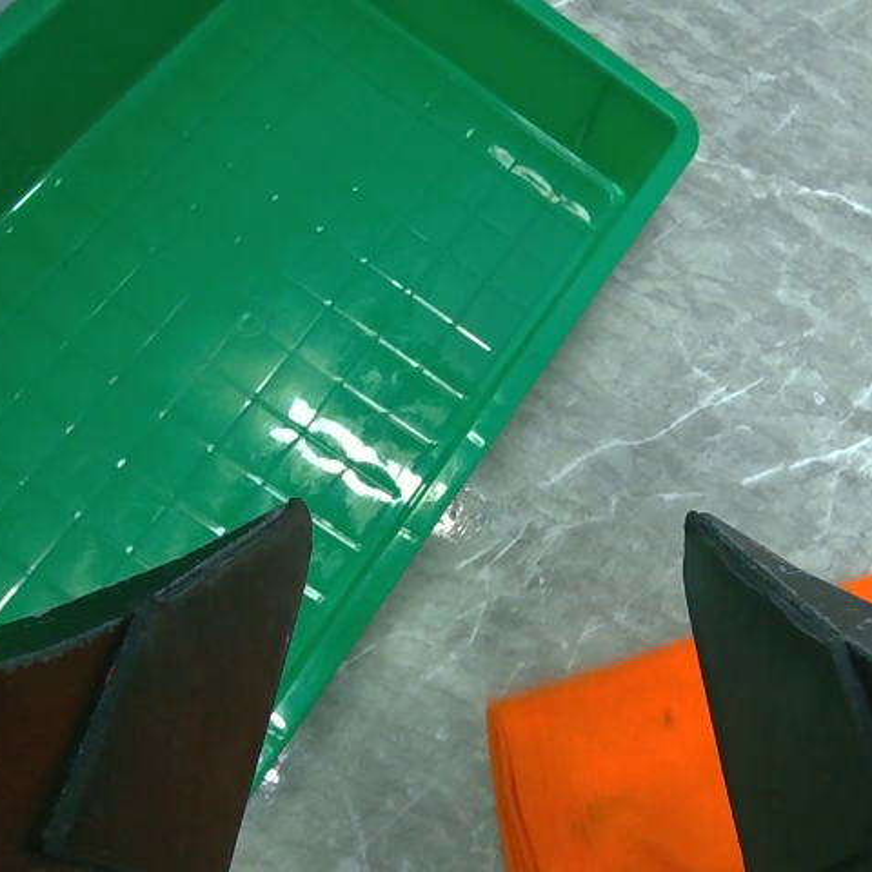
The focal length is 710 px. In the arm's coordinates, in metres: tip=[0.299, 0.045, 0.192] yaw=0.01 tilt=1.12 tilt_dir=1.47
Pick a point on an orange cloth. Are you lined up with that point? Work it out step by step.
Orange cloth: at (607, 776)
Where the gripper would land if lowered straight down: (418, 567)
Offset right in the picture ≈ 0.088 m
Offset up in the picture ≈ -0.090 m
Picture right, in the arm's axes = (cos(yaw), sin(yaw)) = (cos(0.01), sin(0.01)) = (1.000, 0.010)
Picture up, in the arm's axes = (-sin(yaw), cos(yaw)) = (-0.010, 1.000)
Move = offset right × picture right + offset up × picture up = 0.088 × (1.000, 0.010) + (-0.090) × (-0.010, 1.000) = (0.089, -0.089) m
Goal = tip + move = (0.299, 0.045) + (0.089, -0.089) = (0.388, -0.044) m
Distance to move = √(0.089² + (-0.089)²) = 0.126 m
Lined up (within 0.02 m)? 0.126 ≥ 0.02, so no
